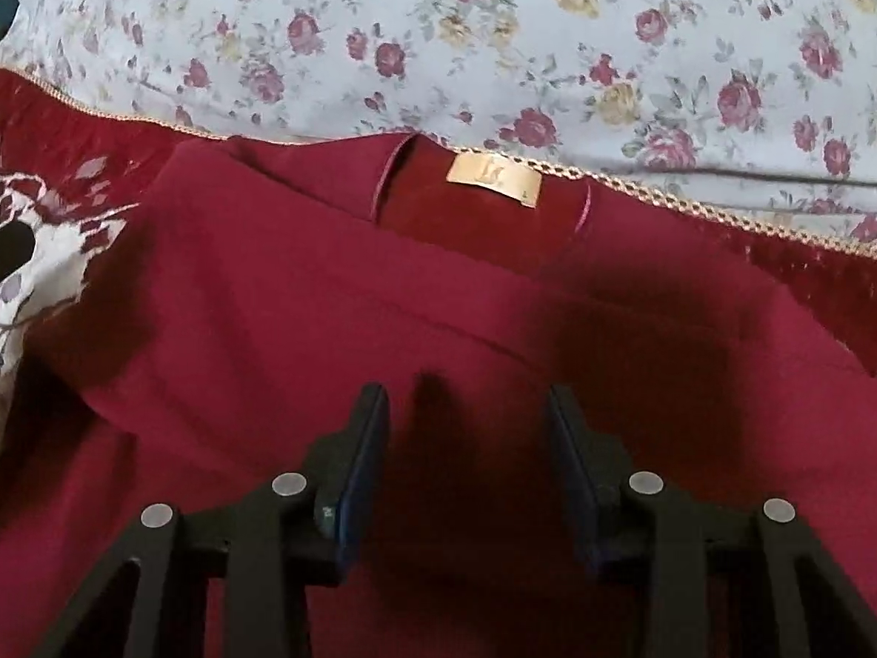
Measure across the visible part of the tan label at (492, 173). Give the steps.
True span ≈ 4.9 cm
Edges: (453, 161), (540, 189)
Apparent span = sqrt((540 - 453)^2 + (189 - 161)^2) = 91 px
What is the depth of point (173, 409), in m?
0.139
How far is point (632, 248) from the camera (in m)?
0.201
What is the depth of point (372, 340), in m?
0.161
